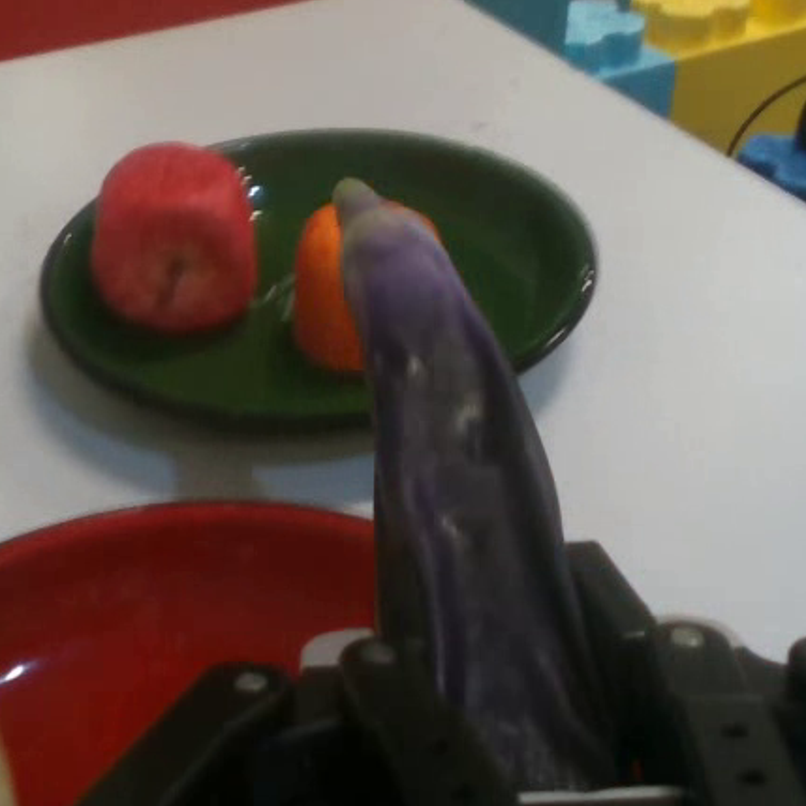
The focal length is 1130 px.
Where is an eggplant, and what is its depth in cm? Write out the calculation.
Location: (474, 589)
Opposite edges: (377, 507), (547, 466)
Apparent span = √((547 − 377)² + (507 − 466)²) = 175 px
Physical span ≈ 2.8 cm
Distance from the camera = focal length × physical span ÷ apparent span = 1130 × 2.8 ÷ 175 = 18.1 cm
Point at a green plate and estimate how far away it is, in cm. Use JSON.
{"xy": [515, 237], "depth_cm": 48.1}
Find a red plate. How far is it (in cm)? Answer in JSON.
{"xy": [89, 619], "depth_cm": 33.4}
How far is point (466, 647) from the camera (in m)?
0.16
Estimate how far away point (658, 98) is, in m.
1.28
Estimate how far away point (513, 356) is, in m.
0.40
